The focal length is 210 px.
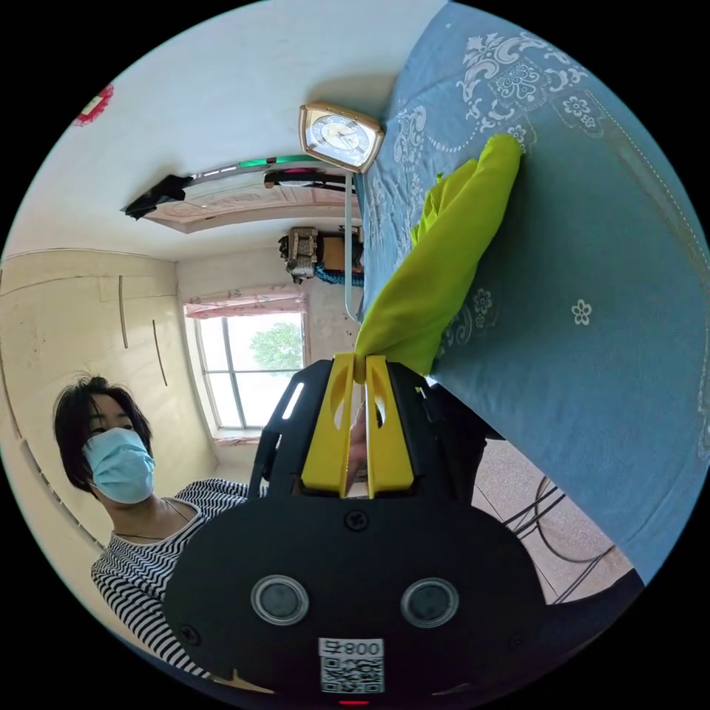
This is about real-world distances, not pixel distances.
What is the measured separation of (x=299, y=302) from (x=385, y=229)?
13.363ft

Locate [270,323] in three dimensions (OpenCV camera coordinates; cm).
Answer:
(-225.4, -98.2, 507.5)

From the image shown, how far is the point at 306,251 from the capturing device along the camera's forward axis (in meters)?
3.382

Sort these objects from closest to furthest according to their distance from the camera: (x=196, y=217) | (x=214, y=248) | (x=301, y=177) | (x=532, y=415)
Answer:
1. (x=532, y=415)
2. (x=301, y=177)
3. (x=196, y=217)
4. (x=214, y=248)

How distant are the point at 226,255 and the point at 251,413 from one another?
4597mm

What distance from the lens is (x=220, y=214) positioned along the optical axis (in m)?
2.516

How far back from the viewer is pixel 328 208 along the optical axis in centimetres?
282.6

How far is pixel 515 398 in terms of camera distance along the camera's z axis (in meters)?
0.329

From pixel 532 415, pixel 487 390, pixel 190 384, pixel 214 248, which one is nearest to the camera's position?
pixel 532 415

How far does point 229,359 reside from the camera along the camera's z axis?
524.9cm

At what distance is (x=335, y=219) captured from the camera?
3025 mm

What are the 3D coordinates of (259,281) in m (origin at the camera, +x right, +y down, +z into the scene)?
(-2.361, -1.941, 4.522)

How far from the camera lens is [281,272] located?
452.8 cm

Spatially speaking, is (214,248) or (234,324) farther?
(234,324)

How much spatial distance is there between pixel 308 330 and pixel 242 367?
2.272 metres

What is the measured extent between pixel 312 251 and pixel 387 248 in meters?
2.823

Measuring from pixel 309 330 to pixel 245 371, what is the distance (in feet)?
7.510

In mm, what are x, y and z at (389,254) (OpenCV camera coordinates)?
(184, -607, 1088)

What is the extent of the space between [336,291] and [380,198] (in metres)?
3.909

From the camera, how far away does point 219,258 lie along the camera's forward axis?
4.143 m

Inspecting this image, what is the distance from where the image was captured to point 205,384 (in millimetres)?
5359

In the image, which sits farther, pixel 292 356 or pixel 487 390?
pixel 292 356

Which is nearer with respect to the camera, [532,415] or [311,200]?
[532,415]
